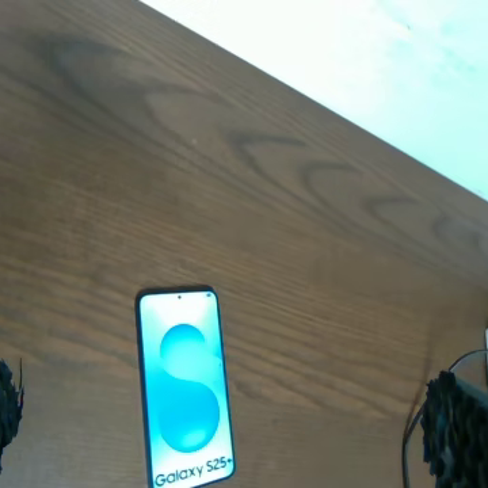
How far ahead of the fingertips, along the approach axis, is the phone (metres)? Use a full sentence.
Ignoring sideways offset, the phone is ahead of the fingertips along the gripper's axis by 0.210 meters.
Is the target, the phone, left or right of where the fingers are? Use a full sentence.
The phone lies to the gripper's left.
